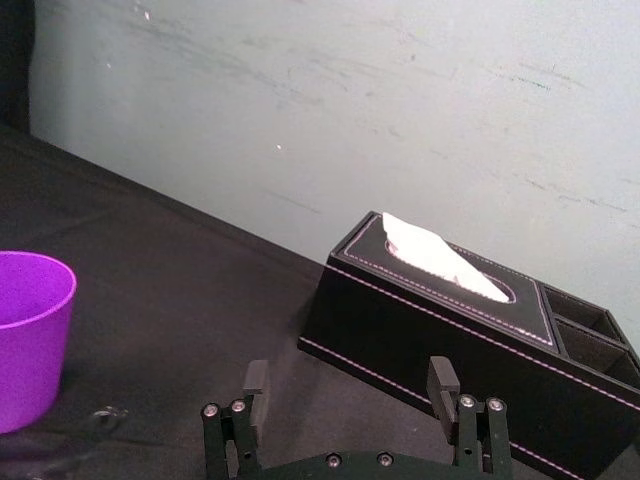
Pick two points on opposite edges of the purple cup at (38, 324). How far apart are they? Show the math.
Physical size ≈ 9.2 cm
Endpoints: (38, 418), (39, 254)
Apparent size = √((39 - 38)² + (418 - 254)²) = 164 px
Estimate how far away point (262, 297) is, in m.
0.382
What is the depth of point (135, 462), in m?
0.216
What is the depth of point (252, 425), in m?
0.146
